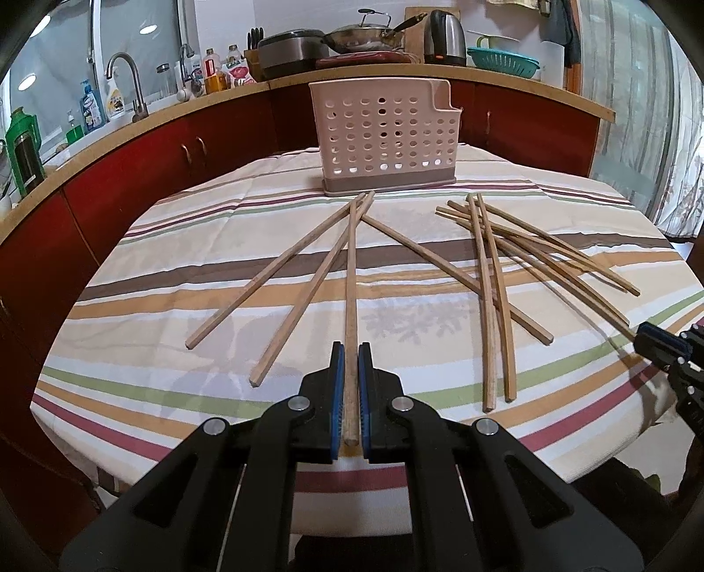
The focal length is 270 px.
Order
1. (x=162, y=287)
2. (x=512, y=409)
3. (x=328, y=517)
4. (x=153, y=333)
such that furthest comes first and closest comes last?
1. (x=162, y=287)
2. (x=153, y=333)
3. (x=512, y=409)
4. (x=328, y=517)

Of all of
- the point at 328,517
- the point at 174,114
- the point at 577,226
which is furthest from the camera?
the point at 174,114

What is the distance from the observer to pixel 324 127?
268 mm

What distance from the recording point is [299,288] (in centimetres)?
21.3

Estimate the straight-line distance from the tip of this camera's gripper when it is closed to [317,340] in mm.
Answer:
51

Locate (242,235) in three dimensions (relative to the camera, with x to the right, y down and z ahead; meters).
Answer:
(-0.122, -0.055, 0.282)

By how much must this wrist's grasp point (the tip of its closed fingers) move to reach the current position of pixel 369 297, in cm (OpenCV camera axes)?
(1.3, -2.5, 7.0)

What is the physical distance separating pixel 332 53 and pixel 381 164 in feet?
3.123

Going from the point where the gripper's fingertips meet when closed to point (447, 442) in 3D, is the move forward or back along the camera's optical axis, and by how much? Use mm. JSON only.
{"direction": "back", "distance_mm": 73}

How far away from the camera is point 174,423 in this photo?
0.131 metres

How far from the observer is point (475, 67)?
723 millimetres

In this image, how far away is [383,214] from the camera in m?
0.285

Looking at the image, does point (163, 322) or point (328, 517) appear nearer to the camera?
point (328, 517)

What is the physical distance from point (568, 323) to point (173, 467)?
244 mm

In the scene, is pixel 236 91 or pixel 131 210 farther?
pixel 236 91

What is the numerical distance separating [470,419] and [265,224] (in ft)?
0.900

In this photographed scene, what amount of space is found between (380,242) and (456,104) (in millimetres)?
616

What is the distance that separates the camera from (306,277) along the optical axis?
0.222 m

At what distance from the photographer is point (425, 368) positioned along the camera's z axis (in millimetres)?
154

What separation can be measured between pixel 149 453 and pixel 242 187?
1.256 feet

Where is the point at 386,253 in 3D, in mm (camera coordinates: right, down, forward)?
(30, -27, 236)

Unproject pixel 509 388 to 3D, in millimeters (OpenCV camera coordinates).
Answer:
(94, 61, 133)

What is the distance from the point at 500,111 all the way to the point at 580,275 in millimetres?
592

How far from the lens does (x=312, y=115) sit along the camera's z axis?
80.5cm

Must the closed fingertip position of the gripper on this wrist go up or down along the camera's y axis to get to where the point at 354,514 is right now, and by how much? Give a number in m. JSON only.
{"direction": "down", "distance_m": 0.077}

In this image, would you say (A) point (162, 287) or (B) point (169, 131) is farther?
(B) point (169, 131)

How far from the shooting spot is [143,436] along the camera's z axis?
0.121 metres
